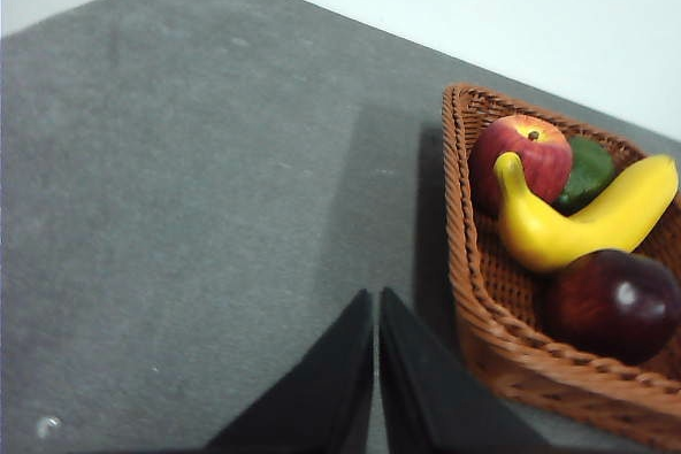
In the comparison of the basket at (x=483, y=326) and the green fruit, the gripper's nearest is the basket.
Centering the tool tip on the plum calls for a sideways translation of 0.118 metres right.
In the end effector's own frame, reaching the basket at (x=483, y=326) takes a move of 0.043 metres right, 0.063 metres down and 0.077 metres forward.
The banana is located 0.246 metres from the end effector's fingertips.
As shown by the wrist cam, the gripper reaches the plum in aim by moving down.
